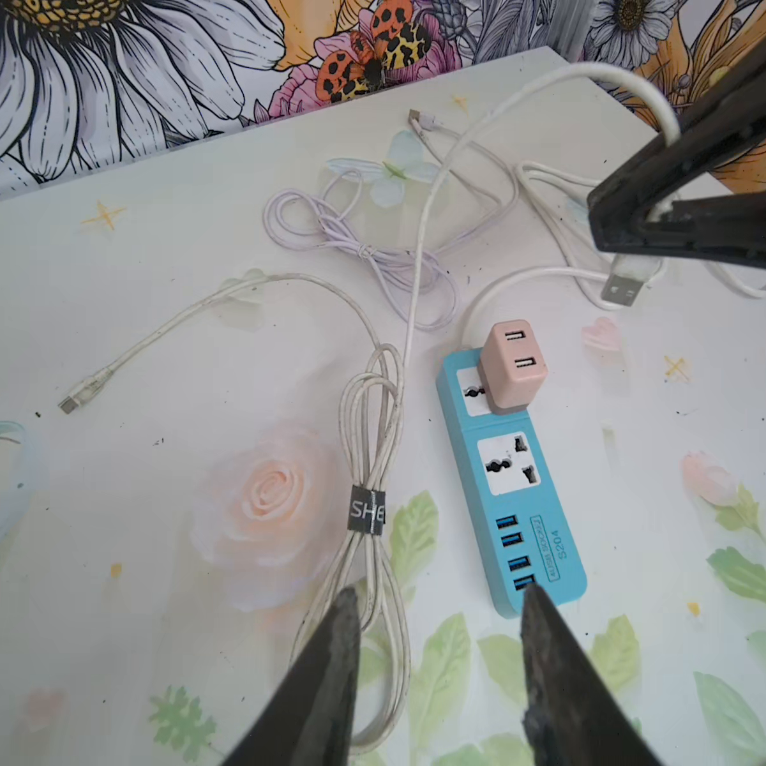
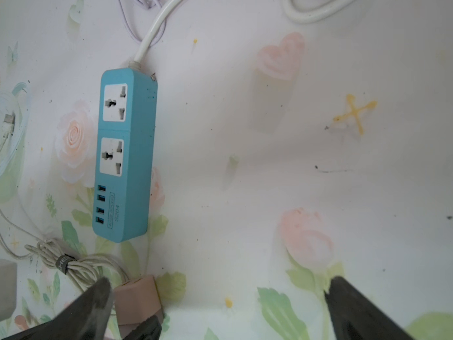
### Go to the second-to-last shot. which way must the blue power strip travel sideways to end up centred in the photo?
Left.

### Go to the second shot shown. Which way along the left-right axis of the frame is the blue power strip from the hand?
Left.

